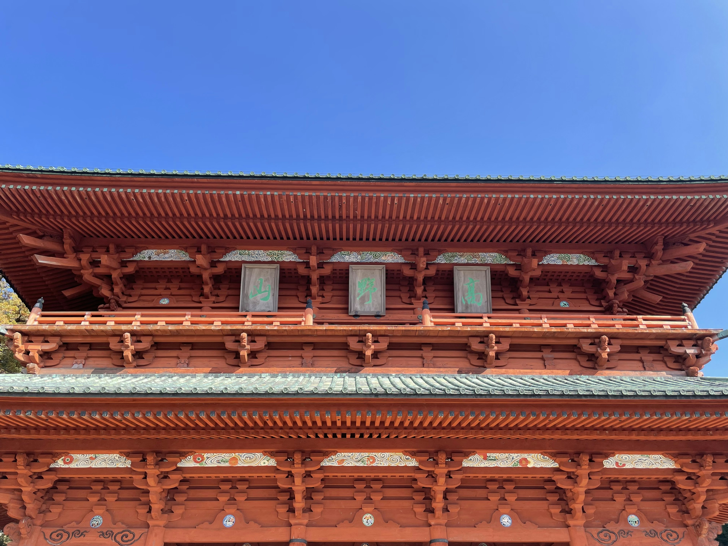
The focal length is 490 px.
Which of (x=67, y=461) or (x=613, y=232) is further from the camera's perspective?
(x=613, y=232)

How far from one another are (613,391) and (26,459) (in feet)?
30.5

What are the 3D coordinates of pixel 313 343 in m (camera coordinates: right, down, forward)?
(-1.12, 1.57, 10.82)

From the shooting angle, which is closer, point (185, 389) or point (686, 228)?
point (185, 389)

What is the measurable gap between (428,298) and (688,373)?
19.9 ft

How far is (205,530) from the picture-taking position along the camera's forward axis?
7934 millimetres

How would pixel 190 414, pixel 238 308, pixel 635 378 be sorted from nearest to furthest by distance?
pixel 190 414 → pixel 635 378 → pixel 238 308

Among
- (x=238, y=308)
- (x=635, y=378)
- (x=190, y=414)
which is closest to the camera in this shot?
(x=190, y=414)

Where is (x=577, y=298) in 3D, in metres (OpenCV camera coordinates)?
(5.67, 0.69, 12.95)

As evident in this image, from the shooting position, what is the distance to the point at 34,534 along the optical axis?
7.89m

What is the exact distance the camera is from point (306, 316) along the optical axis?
1109cm

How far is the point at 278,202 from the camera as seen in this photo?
11.3 m

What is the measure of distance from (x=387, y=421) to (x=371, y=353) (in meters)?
3.10

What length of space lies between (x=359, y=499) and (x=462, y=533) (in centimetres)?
179

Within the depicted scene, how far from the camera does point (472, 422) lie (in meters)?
7.60

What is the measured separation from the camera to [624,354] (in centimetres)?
1118

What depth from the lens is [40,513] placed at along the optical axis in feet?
26.4

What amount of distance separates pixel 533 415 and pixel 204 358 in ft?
23.0

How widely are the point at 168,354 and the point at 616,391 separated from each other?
350 inches

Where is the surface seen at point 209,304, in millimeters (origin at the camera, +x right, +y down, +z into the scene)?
(-3917, 793, 12367)

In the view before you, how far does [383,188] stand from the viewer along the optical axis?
36.5 ft

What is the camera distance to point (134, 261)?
12203mm

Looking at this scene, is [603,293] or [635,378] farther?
[603,293]
